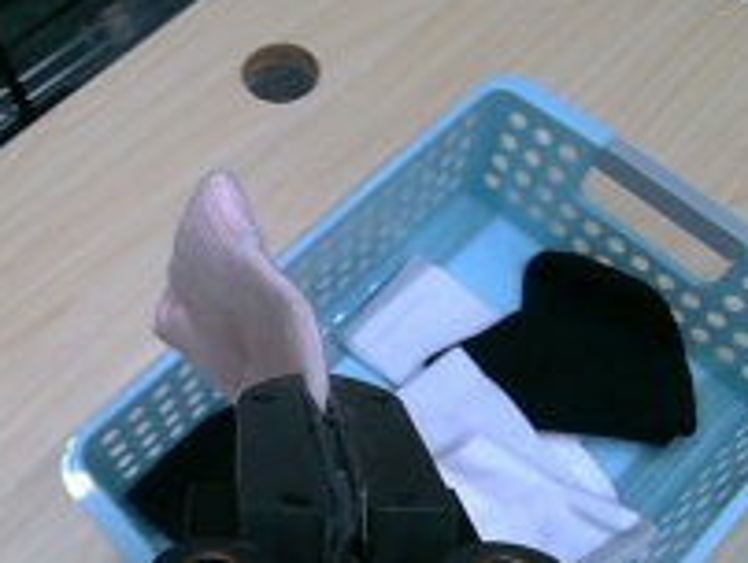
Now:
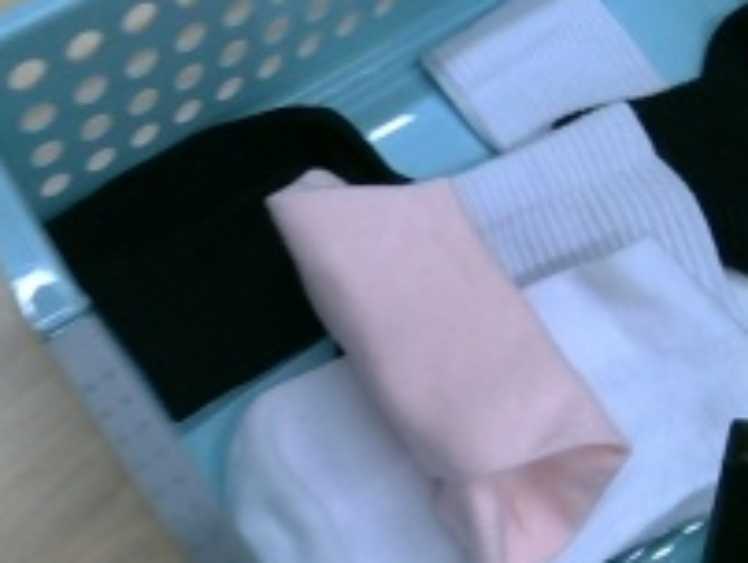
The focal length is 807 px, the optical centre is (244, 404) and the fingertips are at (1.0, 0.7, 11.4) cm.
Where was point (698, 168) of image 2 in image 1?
[518, 374]
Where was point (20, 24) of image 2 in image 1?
[103, 419]
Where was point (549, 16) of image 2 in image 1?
[411, 291]
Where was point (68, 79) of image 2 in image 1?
[130, 429]
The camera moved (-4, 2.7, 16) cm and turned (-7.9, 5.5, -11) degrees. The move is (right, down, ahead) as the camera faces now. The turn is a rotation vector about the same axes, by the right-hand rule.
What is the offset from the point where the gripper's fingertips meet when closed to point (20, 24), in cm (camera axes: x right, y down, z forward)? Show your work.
Same point in image 1: (103, 419)
Lens distortion: small
Without the rotation = (103, 419) rotated by (7.9, -5.5, 11) degrees = (31, 271)
Parallax in y = 271 − 24 = 247 px
Pixels from centre = 271 − 404 = -133 px
Depth = (focal length × move down − pixels from centre × move ahead) ÷ parallax = (807 × 2.7 − (-133) × 16) ÷ 247 = (2178.9 − (-2128)) ÷ 247 = 4306.9 ÷ 247 = 17.4 cm
Right of the camera = (x − centre x) × depth ÷ focal length = (20 − 244) × 17.4 ÷ 807 = -4.8 cm
Down from the camera = (y − centre y) × depth ÷ focal length = (24 − 404) × 17.4 ÷ 807 = -8.2 cm
Offset = (right, down, depth) − fingertips = (-4.8, -8.2, 17.4) − (1.0, 0.7, 11.4) = (-5.8, -8.9, 6.0) cm
Between the fingers? no
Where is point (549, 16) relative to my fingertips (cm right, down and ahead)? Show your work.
Same point in image 1: (411, 291)
Lens distortion: small
Without the rotation = (411, 291) rotated by (7.9, -5.5, 11) degrees = (365, 205)
Parallax in y = 205 − 16 = 189 px
Pixels from centre = 205 − 404 = -199 px
Depth = (focal length × move down − pixels from centre × move ahead) ÷ parallax = (807 × 2.7 − (-199) × 16) ÷ 189 = (2178.9 − (-3184)) ÷ 189 = 5362.9 ÷ 189 = 28.4 cm
Right of the camera ≈ 10.8 cm
Down from the camera ≈ -13.8 cm
Offset = (right, down, depth) − fingertips = (10.8, -13.8, 28.4) − (1.0, 0.7, 11.4) = (9.8, -14.5, 17.0) cm
Between the fingers? no
